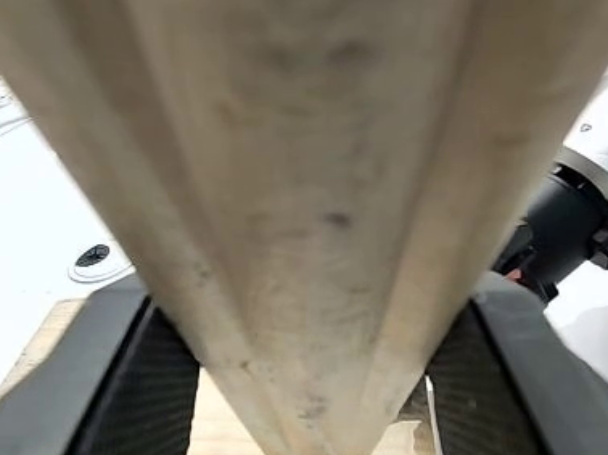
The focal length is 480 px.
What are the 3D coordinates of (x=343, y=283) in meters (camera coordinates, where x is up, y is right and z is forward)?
(-0.007, 0.005, 0.062)

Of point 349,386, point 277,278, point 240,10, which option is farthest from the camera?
point 349,386

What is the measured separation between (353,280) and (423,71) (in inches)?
1.11

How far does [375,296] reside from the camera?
65mm

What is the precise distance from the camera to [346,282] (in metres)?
0.062

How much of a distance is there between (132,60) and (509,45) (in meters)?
0.032

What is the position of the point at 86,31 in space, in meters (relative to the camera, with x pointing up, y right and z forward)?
(0.016, -0.018, 0.040)

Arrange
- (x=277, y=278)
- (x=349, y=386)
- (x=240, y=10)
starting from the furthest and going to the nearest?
(x=349, y=386) > (x=277, y=278) > (x=240, y=10)

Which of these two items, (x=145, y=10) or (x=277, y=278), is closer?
(x=145, y=10)

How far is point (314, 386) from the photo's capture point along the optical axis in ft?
0.282

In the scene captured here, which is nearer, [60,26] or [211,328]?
[60,26]

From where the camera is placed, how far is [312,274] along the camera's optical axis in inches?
2.38

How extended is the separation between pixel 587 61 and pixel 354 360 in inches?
2.11

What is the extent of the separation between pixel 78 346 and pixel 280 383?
3.6cm

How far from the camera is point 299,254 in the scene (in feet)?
0.191

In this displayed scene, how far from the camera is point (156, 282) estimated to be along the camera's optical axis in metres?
0.064

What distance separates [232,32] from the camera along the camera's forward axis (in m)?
0.040

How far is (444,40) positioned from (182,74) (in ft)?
0.074

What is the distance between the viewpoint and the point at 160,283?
6.4 centimetres

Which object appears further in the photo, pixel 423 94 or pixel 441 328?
pixel 441 328

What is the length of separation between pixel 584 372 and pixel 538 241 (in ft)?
0.497

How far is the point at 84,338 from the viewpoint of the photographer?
0.064 meters

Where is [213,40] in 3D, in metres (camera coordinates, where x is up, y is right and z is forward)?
(0.015, -0.007, 0.040)
